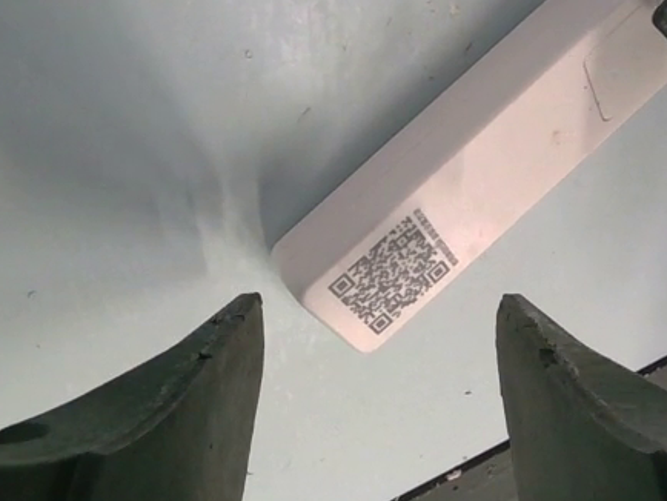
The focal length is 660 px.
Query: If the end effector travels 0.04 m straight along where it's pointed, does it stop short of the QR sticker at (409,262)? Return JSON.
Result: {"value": false}
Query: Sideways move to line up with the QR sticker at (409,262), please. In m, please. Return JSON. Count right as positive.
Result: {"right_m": 0.007}
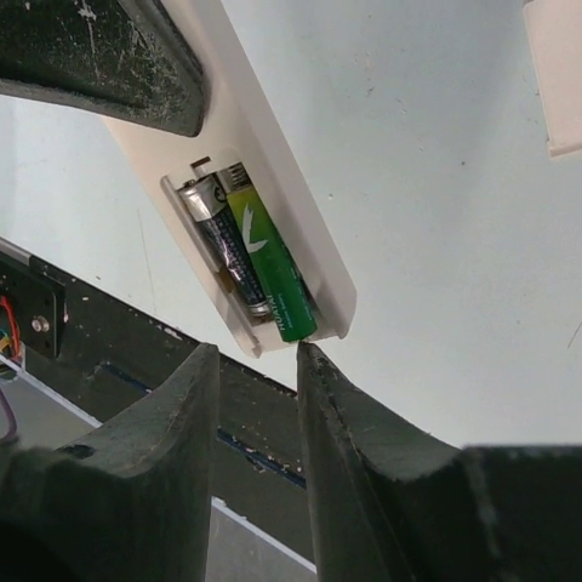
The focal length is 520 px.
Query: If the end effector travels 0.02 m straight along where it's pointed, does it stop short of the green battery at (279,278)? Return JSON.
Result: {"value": false}
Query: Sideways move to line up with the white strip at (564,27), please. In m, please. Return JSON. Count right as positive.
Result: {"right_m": 0.119}
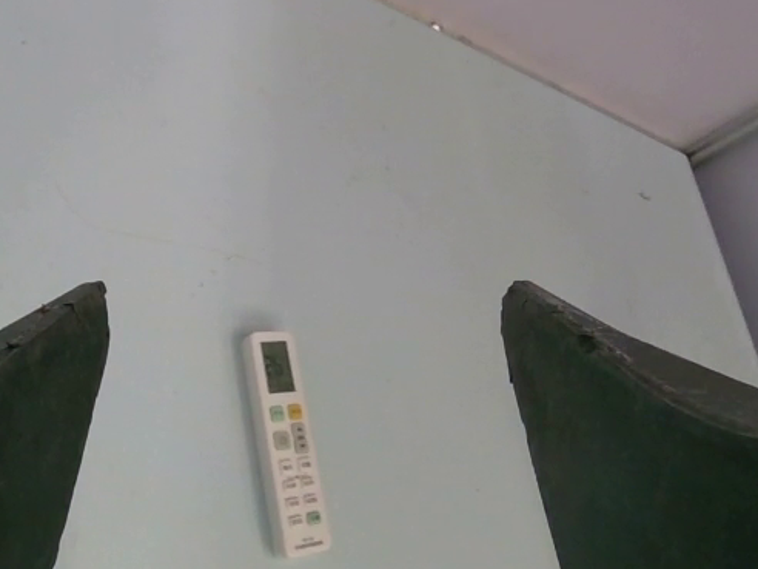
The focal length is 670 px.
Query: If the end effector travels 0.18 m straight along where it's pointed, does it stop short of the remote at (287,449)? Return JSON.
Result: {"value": false}
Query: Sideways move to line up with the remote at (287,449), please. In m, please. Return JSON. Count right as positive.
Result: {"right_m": -0.016}
